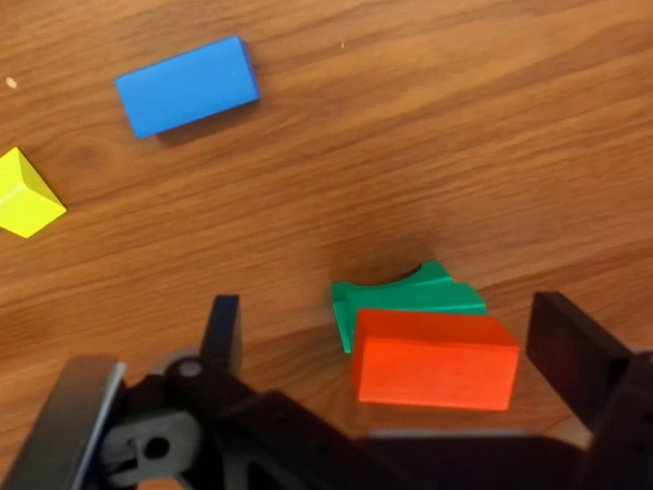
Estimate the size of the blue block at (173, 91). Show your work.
True span ≈ 6.2 cm
Opposite edges: (125, 108), (250, 66)
Span in pixels = √((250 - 125)² + (108 - 66)²) = 132 px
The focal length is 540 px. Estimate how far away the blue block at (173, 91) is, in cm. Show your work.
Depth = focal length · true span / span in pixels = 540 · 6.2 / 132 = 25.4 cm
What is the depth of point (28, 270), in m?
0.304
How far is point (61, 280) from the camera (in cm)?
30.5
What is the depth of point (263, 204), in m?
0.289
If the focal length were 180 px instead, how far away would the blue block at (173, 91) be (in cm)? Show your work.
Depth = focal length · true span / span in pixels = 180 · 6.2 / 132 = 8.5 cm
